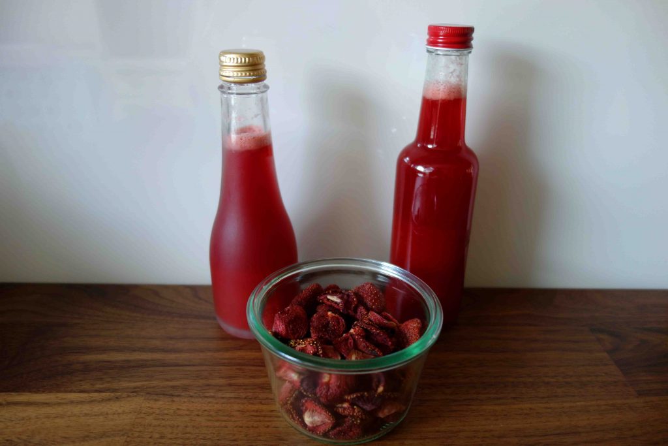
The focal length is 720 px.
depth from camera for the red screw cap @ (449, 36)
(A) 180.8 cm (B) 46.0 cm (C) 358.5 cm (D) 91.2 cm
(B) 46.0 cm
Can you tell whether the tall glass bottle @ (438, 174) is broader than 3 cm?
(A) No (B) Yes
(B) Yes
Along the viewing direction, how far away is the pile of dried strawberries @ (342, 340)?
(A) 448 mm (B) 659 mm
(A) 448 mm
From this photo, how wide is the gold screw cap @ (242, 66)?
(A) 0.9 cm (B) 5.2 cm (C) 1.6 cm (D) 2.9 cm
(D) 2.9 cm
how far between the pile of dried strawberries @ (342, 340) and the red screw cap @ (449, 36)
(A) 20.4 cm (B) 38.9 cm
(A) 20.4 cm
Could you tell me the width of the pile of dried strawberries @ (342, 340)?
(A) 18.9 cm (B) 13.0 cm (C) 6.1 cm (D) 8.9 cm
(D) 8.9 cm
